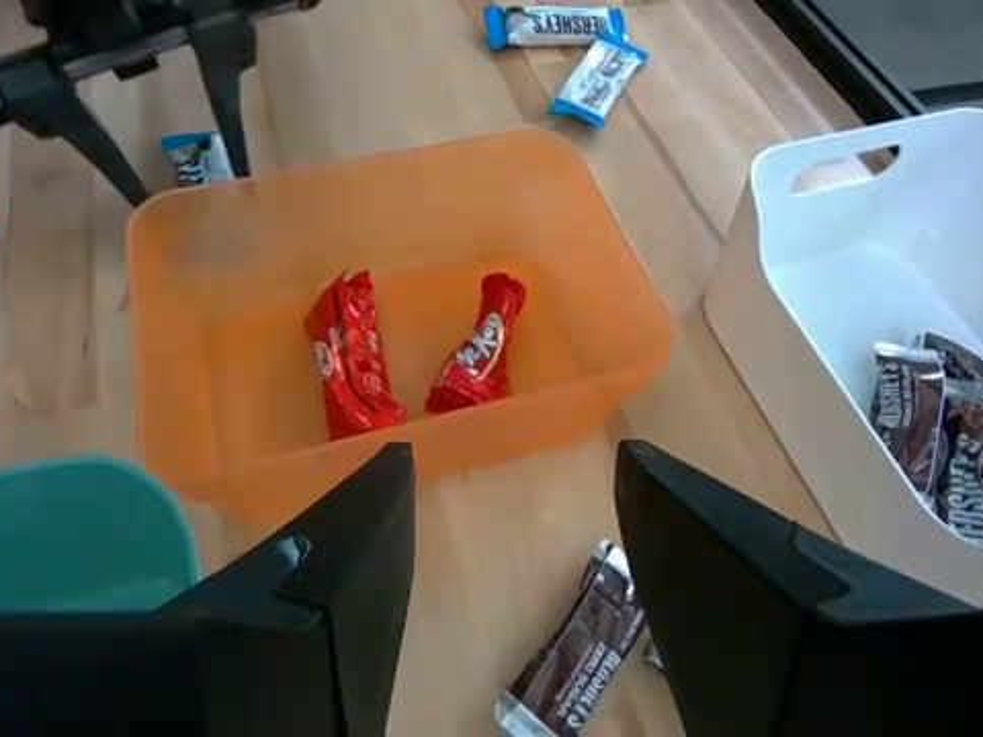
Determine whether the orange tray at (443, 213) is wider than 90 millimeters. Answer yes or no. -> Yes
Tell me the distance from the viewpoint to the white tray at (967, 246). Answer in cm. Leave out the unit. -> 31.5
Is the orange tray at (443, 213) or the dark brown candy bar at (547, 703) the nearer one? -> dark brown candy bar
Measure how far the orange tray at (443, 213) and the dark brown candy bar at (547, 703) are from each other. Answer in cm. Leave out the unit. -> 20.5
